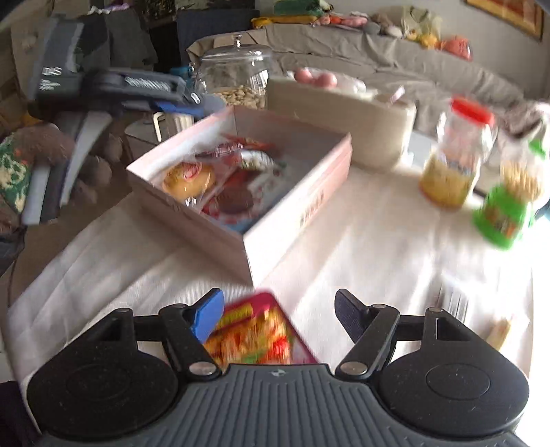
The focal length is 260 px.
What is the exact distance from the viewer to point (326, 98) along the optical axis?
31.3 centimetres

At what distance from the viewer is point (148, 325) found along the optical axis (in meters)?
0.08

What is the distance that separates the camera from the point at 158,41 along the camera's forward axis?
1.51m

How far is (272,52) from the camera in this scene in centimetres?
60.6

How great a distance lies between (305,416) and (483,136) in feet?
1.15

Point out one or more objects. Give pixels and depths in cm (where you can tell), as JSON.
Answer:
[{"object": "pink box", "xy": [299, 206], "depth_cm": 23.4}, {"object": "green dispenser", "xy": [508, 206]}, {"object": "red-lidded jar", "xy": [453, 161], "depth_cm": 27.0}]

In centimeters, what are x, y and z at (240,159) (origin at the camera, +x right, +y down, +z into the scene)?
(-4.3, -8.3, 27.7)

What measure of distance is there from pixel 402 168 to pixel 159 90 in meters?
0.36

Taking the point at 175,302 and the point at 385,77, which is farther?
the point at 385,77

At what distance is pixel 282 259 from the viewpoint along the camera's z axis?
0.844ft

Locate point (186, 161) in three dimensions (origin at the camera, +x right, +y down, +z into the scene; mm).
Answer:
(-114, -89, 295)

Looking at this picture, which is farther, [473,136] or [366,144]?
[366,144]

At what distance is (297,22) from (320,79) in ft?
6.75

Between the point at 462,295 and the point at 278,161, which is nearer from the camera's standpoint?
the point at 462,295

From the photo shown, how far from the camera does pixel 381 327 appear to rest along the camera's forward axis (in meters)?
0.08

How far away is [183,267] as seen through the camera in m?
0.25

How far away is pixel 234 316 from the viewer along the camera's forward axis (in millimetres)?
207

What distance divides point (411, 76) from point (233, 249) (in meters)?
1.81
